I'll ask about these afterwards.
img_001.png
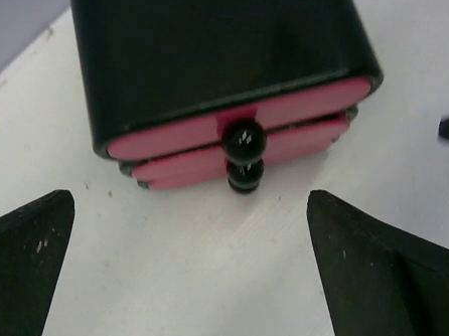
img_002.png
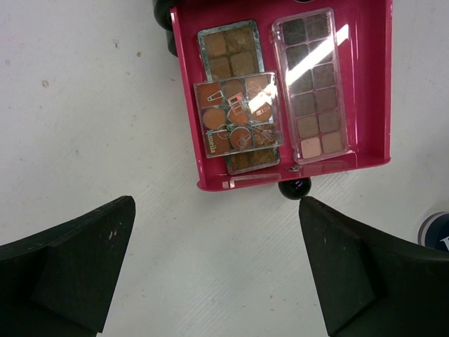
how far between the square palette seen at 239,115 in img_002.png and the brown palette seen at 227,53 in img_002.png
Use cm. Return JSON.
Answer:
{"result_cm": 5.3}
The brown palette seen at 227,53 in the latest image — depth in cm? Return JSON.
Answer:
{"result_cm": 23.3}
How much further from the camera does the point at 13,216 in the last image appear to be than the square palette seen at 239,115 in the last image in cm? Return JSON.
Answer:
{"result_cm": 6.3}
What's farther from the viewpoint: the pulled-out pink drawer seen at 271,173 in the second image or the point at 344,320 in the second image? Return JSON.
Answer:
{"result": "pulled-out pink drawer seen at 271,173 in the second image"}
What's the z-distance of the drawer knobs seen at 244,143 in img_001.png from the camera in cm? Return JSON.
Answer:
{"result_cm": 25.0}
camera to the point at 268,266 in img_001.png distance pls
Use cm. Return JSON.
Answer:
{"result_cm": 38.6}
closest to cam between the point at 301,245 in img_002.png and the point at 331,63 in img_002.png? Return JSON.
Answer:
{"result": "point at 331,63 in img_002.png"}
